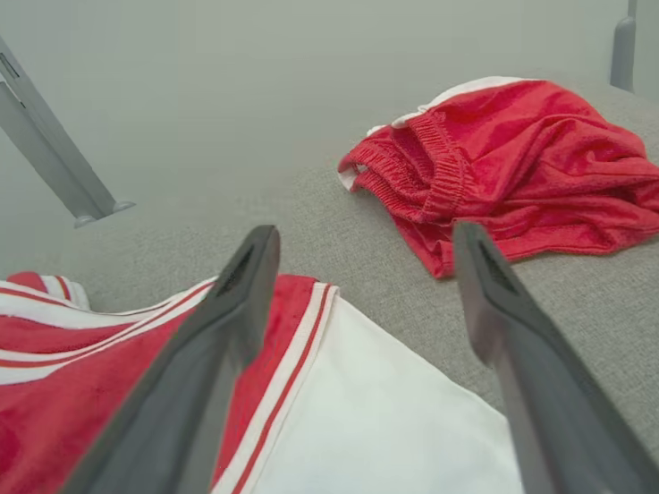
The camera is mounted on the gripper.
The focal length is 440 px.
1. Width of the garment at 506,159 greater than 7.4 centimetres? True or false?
true
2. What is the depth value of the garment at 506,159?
25.5 centimetres
